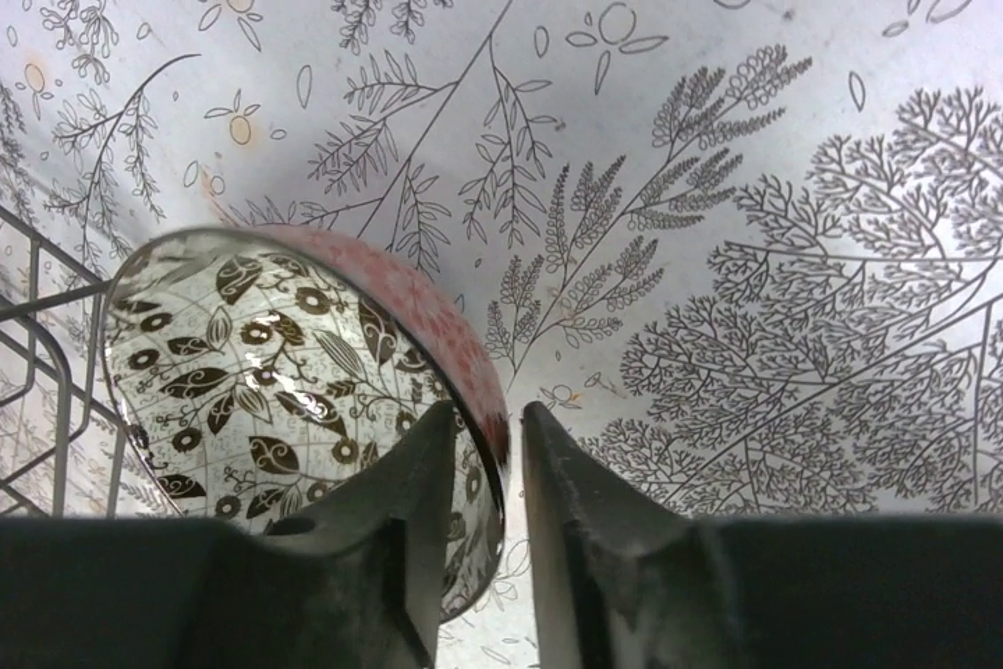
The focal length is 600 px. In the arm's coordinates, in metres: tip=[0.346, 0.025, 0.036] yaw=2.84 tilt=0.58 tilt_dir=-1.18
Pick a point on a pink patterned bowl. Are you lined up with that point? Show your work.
Pink patterned bowl: pixel (298, 363)
Going straight down, the gripper lands at: (532, 358)
Error right in the picture ≈ -0.073 m
Error up in the picture ≈ -0.008 m
Picture right, in the arm's axes = (cos(yaw), sin(yaw)) = (cos(2.84), sin(2.84)) = (-0.955, 0.297)
Picture up, in the arm's axes = (-sin(yaw), cos(yaw)) = (-0.297, -0.955)
Move = error right * picture right + error up * picture up = -0.073 * (-0.955, 0.297) + (-0.008) * (-0.297, -0.955) = (0.072, -0.014) m
New position = tip + move = (0.346, 0.025) + (0.072, -0.014) = (0.418, 0.011) m
Length of the move = sqrt(0.072^2 + (-0.014)^2) = 0.073 m
Lined up (within 0.02 m)? 0.073 >= 0.02, so no
